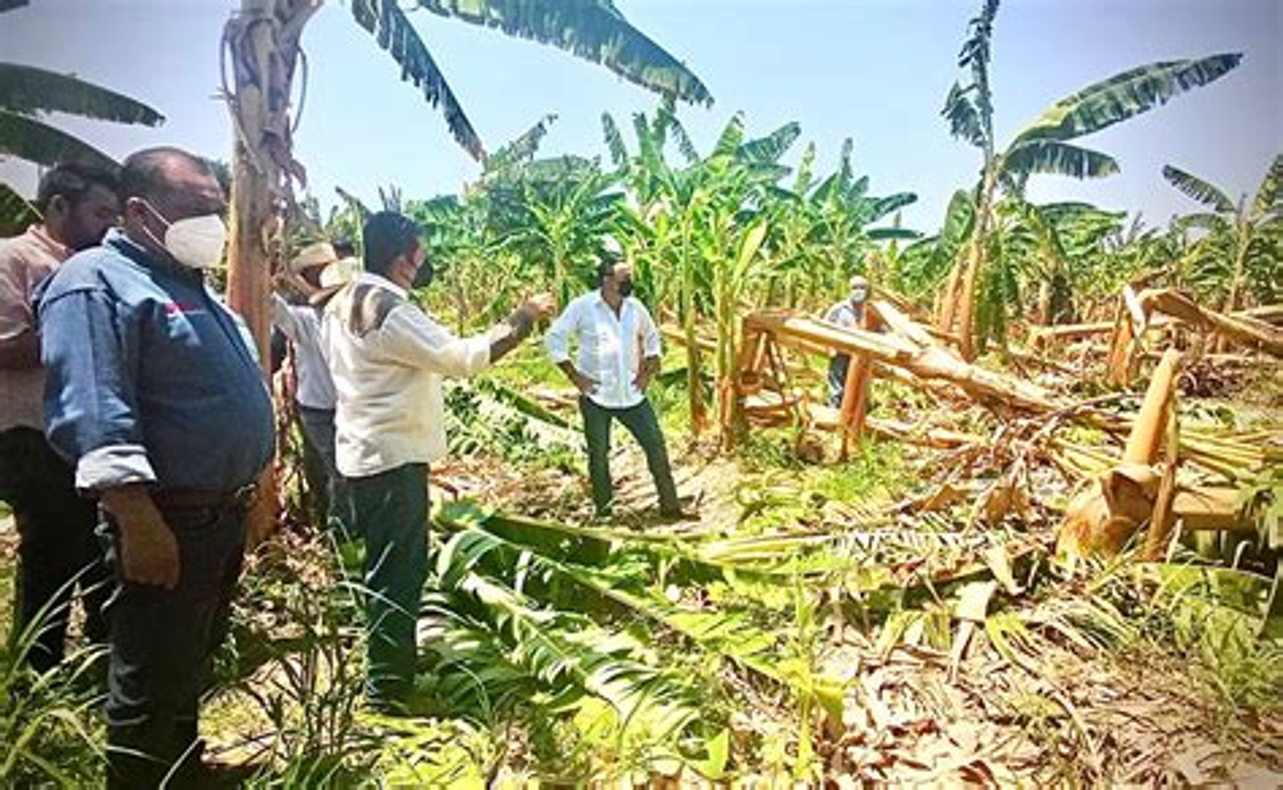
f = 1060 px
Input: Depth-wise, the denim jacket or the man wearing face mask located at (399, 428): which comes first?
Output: The denim jacket.
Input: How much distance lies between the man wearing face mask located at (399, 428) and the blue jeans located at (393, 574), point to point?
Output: 49 cm.
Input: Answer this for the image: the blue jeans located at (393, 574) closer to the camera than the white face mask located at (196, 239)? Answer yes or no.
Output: No.
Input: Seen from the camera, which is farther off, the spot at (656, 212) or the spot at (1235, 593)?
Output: The spot at (656, 212).
